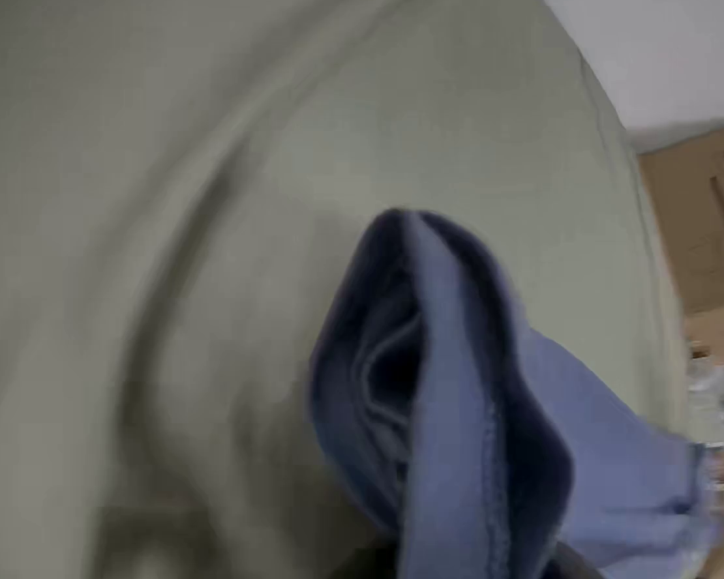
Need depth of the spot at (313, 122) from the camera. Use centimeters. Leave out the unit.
12.8
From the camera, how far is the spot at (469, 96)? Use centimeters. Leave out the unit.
21.0
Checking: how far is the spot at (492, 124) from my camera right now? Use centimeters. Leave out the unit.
21.9
